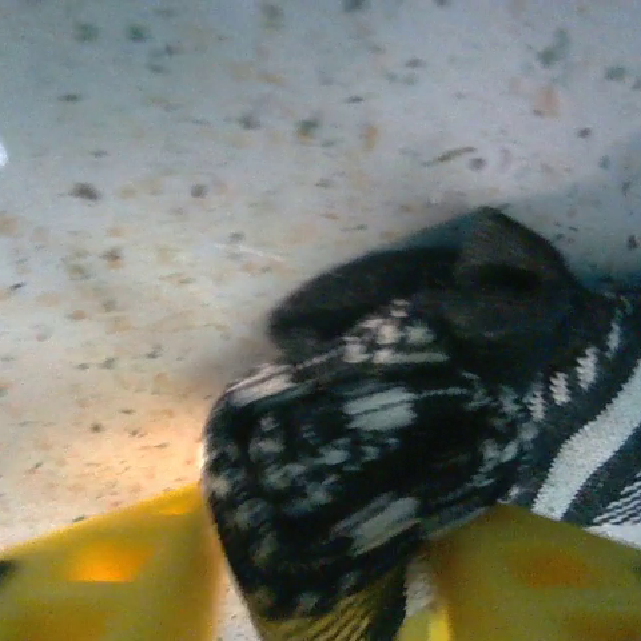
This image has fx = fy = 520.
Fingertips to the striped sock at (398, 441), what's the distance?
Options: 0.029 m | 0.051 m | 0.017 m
0.029 m
